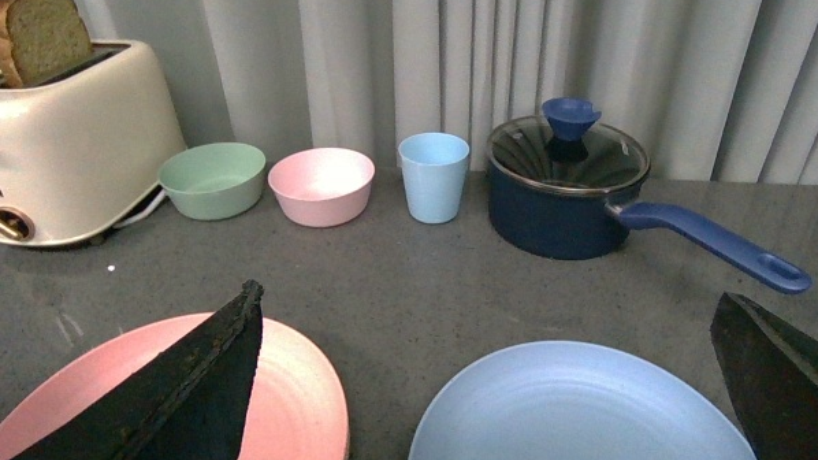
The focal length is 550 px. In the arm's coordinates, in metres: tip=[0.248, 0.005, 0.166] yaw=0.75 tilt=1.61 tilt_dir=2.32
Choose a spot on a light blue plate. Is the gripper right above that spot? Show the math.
Light blue plate: pixel (588, 433)
Where the gripper would land: below the image
Offset right in the image: about 0.089 m
Offset up in the image: about 0.175 m
Image right, in the arm's axes = (cos(yaw), sin(yaw)) = (cos(0.75), sin(0.75)) = (0.732, 0.682)
Image up, in the arm's axes = (-sin(yaw), cos(yaw)) = (-0.682, 0.732)
Move = offset right * image right + offset up * image up = 0.089 * (0.732, 0.682) + 0.175 * (-0.682, 0.732) = (-0.054, 0.189) m
Goal = tip + move = (0.248, 0.005) + (-0.054, 0.189) = (0.194, 0.194) m
Distance to move = sqrt((-0.054)^2 + 0.189^2) = 0.197 m
Lined up (within 0.02 m)? 0.197 >= 0.02, so no
